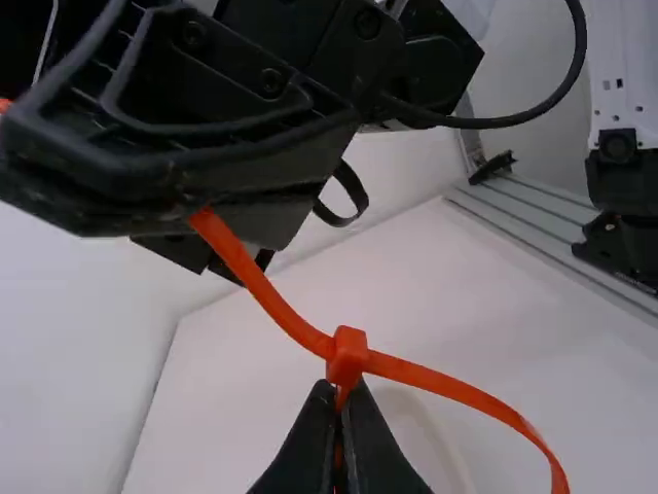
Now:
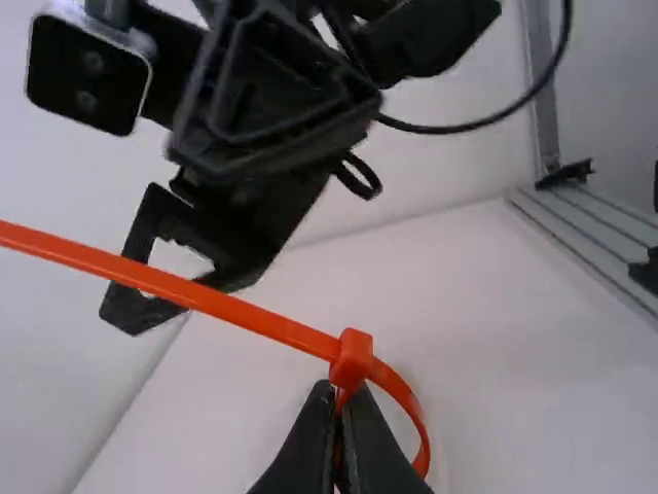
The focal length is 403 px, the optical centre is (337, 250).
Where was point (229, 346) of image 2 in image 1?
[210, 399]
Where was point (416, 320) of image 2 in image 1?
[394, 333]
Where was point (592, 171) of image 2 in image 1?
[514, 160]
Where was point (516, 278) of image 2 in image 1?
[474, 273]
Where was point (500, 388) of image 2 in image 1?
[490, 384]
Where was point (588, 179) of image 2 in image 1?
[513, 168]
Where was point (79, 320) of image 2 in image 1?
[41, 415]
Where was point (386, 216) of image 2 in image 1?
[335, 233]
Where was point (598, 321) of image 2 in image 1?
[557, 301]
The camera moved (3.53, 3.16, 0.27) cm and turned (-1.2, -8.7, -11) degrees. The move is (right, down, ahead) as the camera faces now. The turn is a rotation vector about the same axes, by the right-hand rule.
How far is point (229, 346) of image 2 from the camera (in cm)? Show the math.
Same point in image 1: (210, 399)
Lens distortion: small
With the camera's turn undone = (210, 399) rotated by (1.2, 8.7, 11) degrees = (251, 364)
Parallax in x = 251 - 229 = 22 px
Pixels from centre = 251 - 337 = -86 px
Depth = (focal length * move right - pixels from centre * move ahead) / parallax = (403 * 3.53 - (-86) * 0.27) / 22 = (1422.59 - (-23.22)) / 22 = 1445.81 / 22 = 65.7 cm
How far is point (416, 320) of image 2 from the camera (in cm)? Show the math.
Same point in image 1: (394, 333)
Lens distortion: small
With the camera's turn undone = (394, 333) rotated by (1.2, 8.7, 11) degrees = (441, 342)
Parallax in x = 441 - 416 = 25 px
Pixels from centre = 441 - 337 = 104 px
Depth = (focal length * move right - pixels from centre * move ahead) / parallax = (403 * 3.53 - 104 * 0.27) / 25 = (1422.59 - 28.08) / 25 = 1394.51 / 25 = 55.8 cm
